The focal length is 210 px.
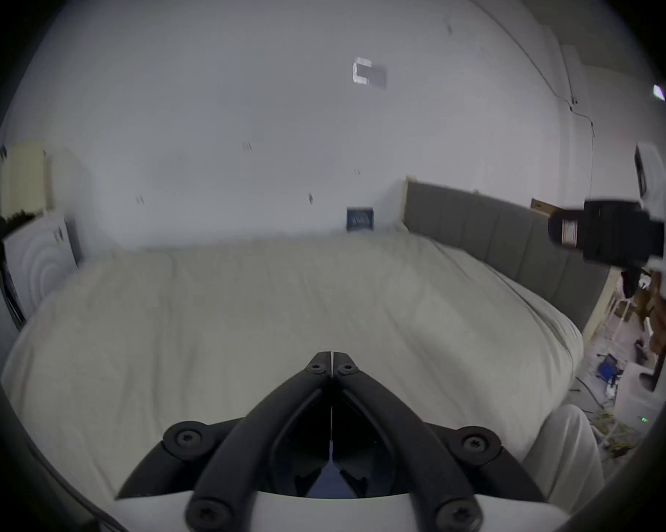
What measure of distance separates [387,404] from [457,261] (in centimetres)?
80.5

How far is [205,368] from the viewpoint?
0.33 meters

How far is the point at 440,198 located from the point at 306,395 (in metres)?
0.88

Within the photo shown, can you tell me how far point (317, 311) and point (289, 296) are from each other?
0.331 feet

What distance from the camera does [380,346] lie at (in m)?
0.42

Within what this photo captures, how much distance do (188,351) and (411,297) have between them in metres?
0.58

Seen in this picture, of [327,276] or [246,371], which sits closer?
[246,371]

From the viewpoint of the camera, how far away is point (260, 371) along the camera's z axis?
1.148ft

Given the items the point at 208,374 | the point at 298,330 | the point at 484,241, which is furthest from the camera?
the point at 484,241

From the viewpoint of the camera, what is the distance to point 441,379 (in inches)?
12.98

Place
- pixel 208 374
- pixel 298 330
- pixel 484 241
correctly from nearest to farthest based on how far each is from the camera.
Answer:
1. pixel 208 374
2. pixel 298 330
3. pixel 484 241

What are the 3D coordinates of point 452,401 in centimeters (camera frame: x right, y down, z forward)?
(21.0, 24.2, 28.1)

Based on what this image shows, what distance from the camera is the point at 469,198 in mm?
656

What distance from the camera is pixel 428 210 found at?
816mm

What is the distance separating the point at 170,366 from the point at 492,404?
63.0cm

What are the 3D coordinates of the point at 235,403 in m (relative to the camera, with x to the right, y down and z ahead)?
(-0.166, 0.236, 0.282)

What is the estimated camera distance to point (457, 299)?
55.1 centimetres

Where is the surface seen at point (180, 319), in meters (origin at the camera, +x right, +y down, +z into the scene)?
(-0.394, 0.141, 0.439)

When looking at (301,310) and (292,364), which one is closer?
(292,364)

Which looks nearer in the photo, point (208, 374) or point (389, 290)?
point (208, 374)

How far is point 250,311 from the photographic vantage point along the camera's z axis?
499 mm

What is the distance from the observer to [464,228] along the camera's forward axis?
0.69 meters

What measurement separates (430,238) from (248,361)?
834mm
